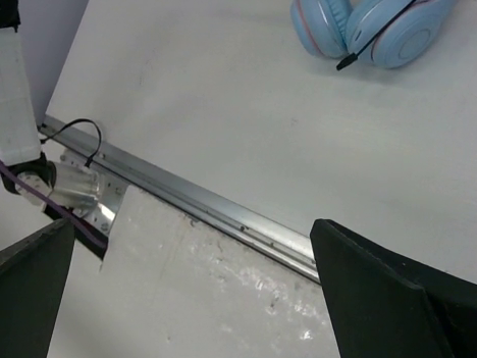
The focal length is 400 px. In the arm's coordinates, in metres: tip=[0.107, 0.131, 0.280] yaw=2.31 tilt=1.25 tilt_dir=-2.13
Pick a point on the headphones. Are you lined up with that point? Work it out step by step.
Headphones: at (391, 28)
Going straight down, the gripper lands at: (393, 266)
Offset right in the image ≈ 0.045 m
Offset up in the image ≈ 0.200 m
Image right, in the arm's axes = (cos(yaw), sin(yaw)) = (cos(2.31), sin(2.31)) = (-0.674, 0.739)
Image up, in the arm's axes = (-sin(yaw), cos(yaw)) = (-0.739, -0.674)
Move = offset right × image right + offset up × image up = 0.045 × (-0.674, 0.739) + 0.200 × (-0.739, -0.674) = (-0.178, -0.102) m
New position = tip + move = (0.107, 0.131) + (-0.178, -0.102) = (-0.071, 0.029) m
Length of the move = √((-0.178)² + (-0.102)²) = 0.205 m
Lined up (within 0.02 m)? 0.205 ≥ 0.02, so no
